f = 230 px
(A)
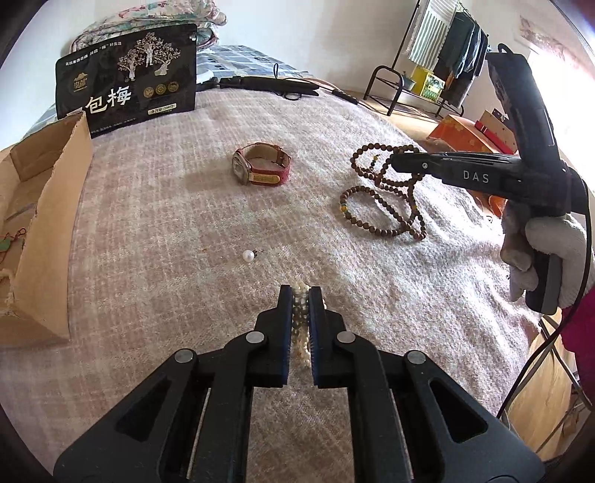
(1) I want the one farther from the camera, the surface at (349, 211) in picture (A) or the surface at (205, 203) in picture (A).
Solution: the surface at (349, 211) in picture (A)
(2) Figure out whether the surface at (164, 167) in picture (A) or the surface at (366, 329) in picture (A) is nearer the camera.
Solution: the surface at (366, 329) in picture (A)
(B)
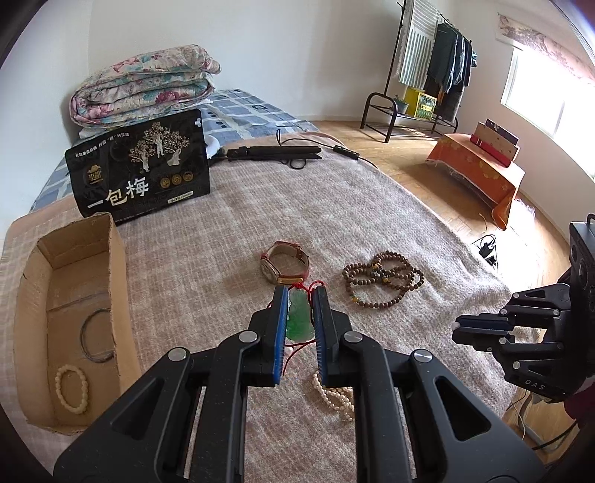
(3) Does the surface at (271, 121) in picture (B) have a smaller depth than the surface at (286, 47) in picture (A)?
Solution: yes
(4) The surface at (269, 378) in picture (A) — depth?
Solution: roughly 6.6cm
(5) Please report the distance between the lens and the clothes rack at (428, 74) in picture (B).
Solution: roughly 155.9cm
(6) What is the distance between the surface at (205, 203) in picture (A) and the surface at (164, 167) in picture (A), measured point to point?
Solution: roughly 7.7cm
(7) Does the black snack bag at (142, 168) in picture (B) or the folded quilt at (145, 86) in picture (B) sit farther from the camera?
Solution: the folded quilt
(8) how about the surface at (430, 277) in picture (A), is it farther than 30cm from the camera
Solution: no
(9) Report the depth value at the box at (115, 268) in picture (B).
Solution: roughly 19.2cm
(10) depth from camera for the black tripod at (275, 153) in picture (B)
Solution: roughly 48.6cm
